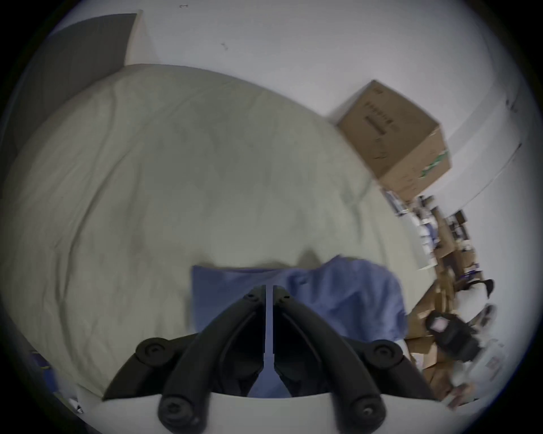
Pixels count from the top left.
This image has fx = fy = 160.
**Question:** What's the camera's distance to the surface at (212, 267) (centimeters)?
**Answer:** About 17.3 centimeters from the camera.

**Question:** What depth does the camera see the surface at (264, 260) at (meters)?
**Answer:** About 0.209 meters from the camera.

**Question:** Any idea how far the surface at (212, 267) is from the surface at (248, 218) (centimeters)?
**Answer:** They're about 8.8 centimeters apart.

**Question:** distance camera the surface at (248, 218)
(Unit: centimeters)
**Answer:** It's about 23.2 centimeters away.

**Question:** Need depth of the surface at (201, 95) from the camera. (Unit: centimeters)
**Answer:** About 37.4 centimeters.

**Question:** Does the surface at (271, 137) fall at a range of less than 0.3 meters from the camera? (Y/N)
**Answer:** N.

